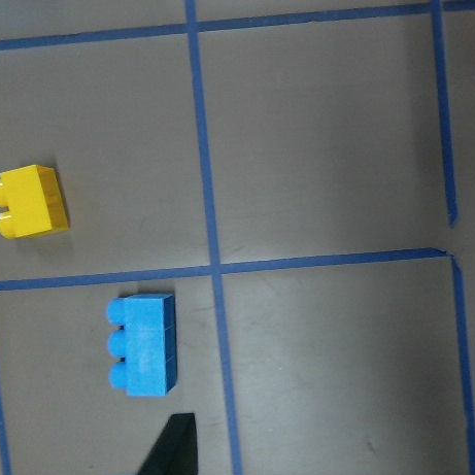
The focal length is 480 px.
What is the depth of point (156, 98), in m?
0.473
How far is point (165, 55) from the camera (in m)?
0.471
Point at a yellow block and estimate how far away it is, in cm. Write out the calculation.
Location: (28, 190)
Endpoints: (18, 169), (35, 235)
Span in pixels = sqrt((35 - 18)^2 + (235 - 169)^2) = 68 px
Real span: about 6.4 cm
Distance from the camera = focal length * real span / span in pixels = 480 * 6.4 / 68 = 45.2 cm
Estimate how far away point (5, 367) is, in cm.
48.8
